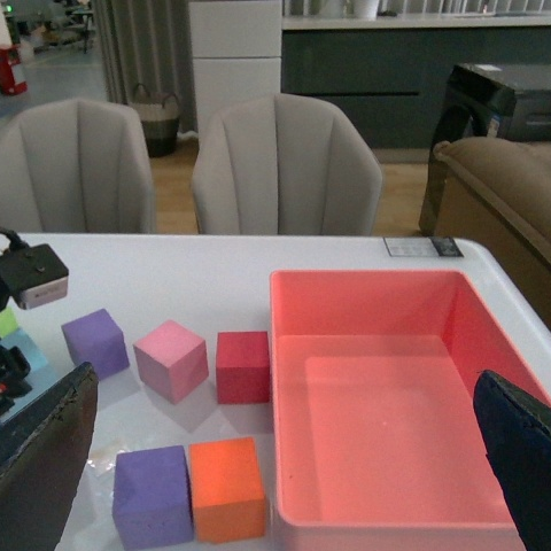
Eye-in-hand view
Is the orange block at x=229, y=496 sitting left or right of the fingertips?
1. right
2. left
2
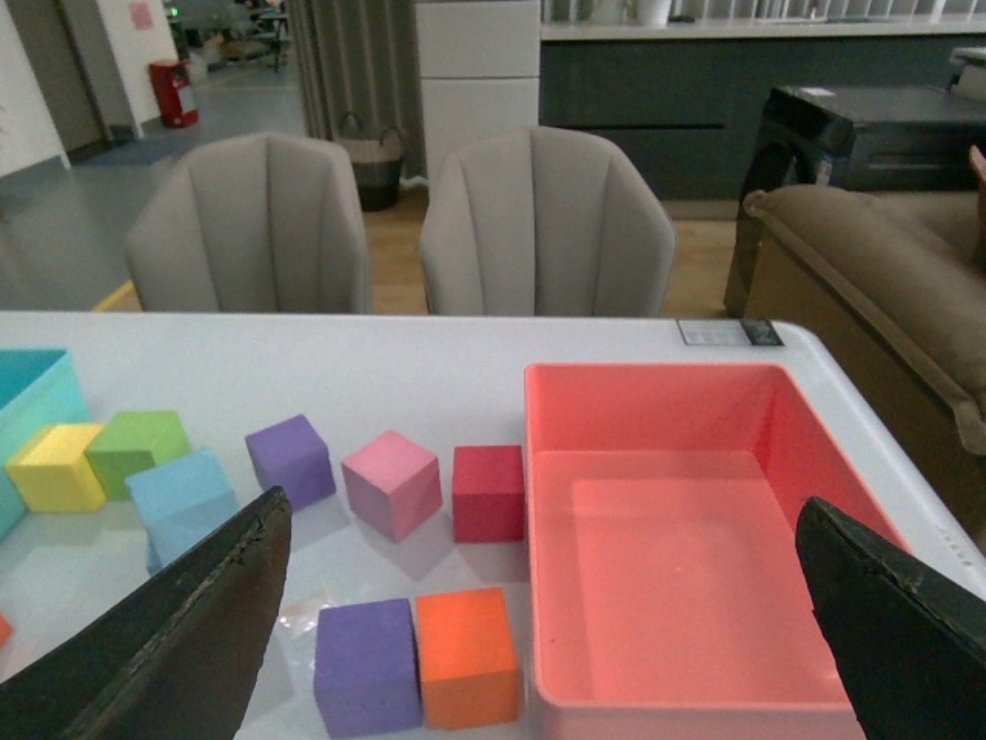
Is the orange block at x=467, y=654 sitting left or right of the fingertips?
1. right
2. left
2
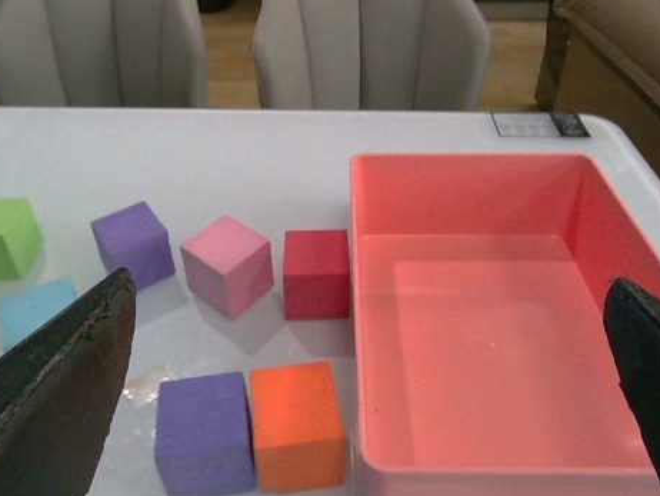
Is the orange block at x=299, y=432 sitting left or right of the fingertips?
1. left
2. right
1
